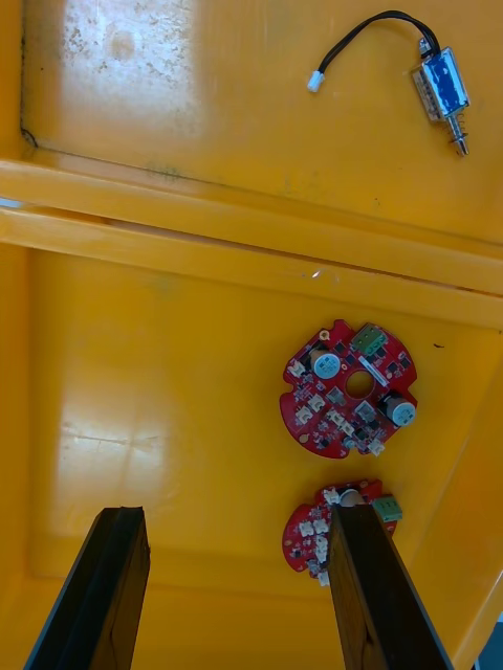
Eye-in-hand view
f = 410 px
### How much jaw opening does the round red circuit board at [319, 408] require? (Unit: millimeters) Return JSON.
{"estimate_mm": 91}

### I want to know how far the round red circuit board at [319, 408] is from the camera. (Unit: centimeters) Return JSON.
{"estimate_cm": 26.0}

